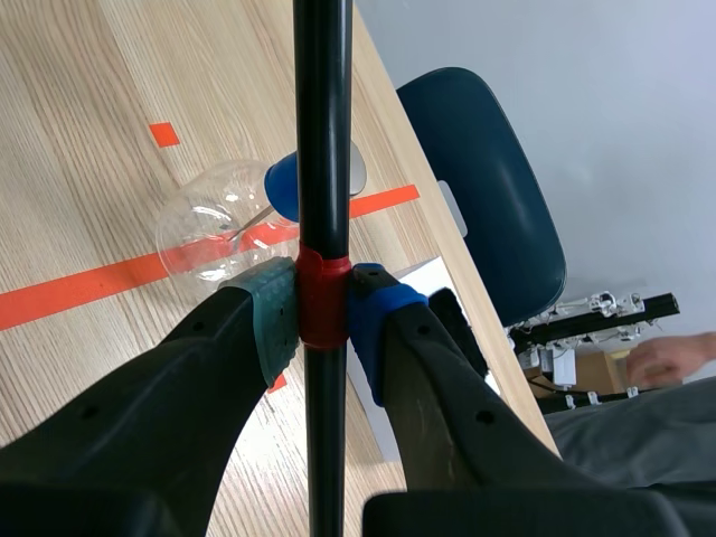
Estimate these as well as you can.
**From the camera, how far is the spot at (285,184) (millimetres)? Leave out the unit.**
260

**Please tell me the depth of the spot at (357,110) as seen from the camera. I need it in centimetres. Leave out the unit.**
55.7

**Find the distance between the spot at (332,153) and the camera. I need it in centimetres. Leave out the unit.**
10.2

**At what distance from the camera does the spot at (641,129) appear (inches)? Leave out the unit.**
49.7

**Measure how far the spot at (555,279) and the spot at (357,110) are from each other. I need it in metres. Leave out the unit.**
0.418

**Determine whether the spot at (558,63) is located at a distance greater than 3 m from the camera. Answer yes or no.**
No.

